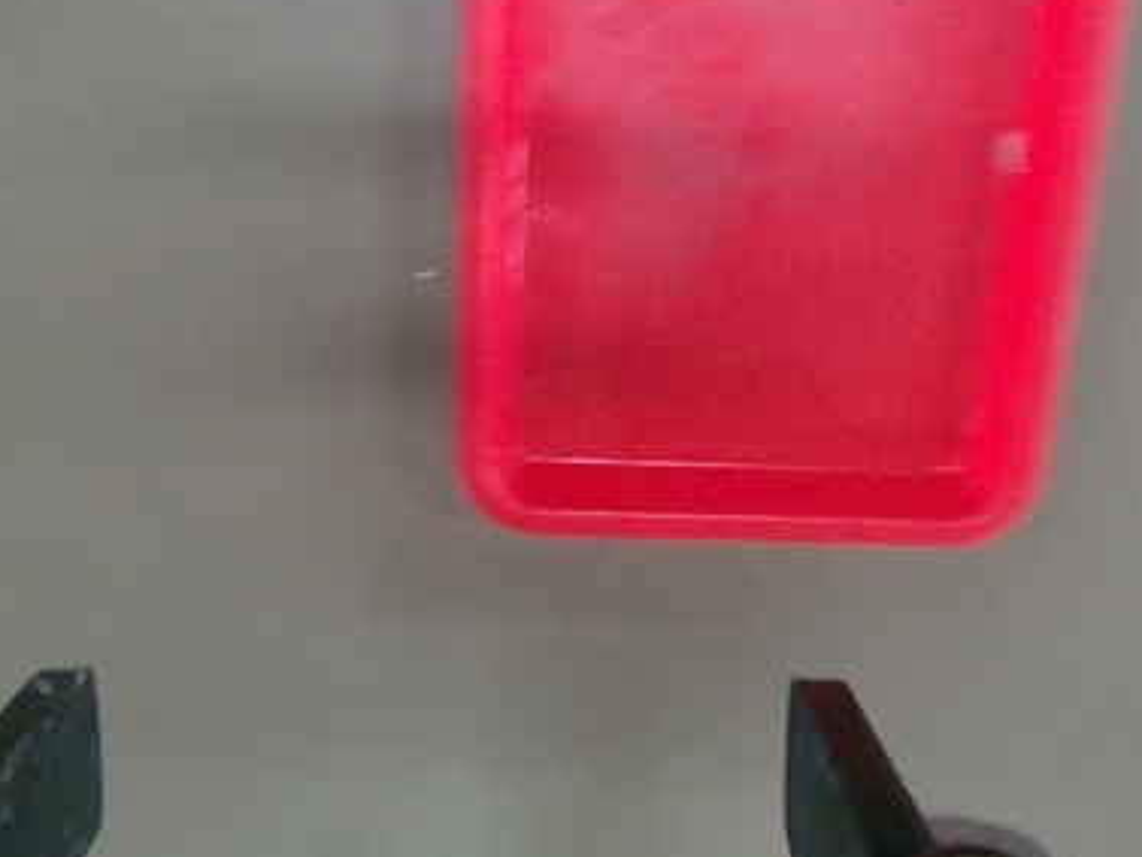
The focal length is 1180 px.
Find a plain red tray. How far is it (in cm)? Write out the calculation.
Position in the image: (789, 68)
Edge pixels: (466, 141), (1098, 158)
Apparent size = sqrt((1098 - 466)**2 + (158 - 141)**2) = 632 px
Physical size ~ 26.4 cm
Distance = focal length * physical size / apparent size = 1180 * 26.4 / 632 = 49.3 cm
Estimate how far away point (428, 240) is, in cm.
52.7
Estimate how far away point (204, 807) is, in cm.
62.0
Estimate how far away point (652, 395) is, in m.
0.55
